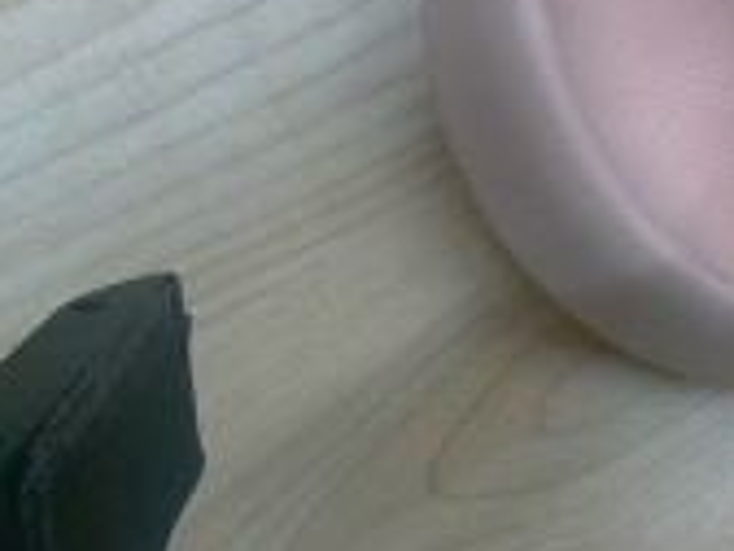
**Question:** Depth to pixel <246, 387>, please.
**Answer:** about 167 millimeters

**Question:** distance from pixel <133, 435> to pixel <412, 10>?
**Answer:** about 108 millimeters

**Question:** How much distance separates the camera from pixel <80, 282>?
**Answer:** about 171 millimeters

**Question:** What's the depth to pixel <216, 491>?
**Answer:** about 165 millimeters

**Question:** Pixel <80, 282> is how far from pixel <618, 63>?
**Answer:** about 100 millimeters

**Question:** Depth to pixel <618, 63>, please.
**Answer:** about 159 millimeters

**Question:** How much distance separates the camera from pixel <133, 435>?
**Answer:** about 90 millimeters

